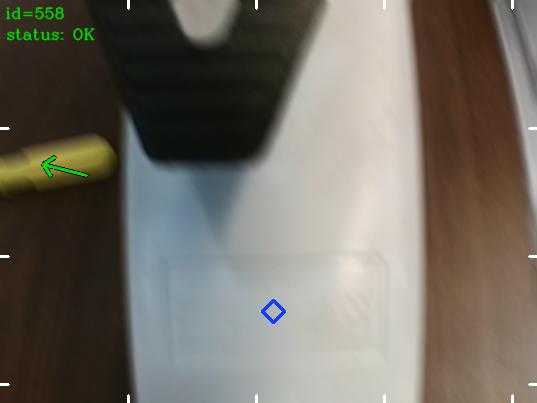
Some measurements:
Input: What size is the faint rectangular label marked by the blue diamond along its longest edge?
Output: 37 millimeters
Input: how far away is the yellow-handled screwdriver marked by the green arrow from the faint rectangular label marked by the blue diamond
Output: 227 millimeters
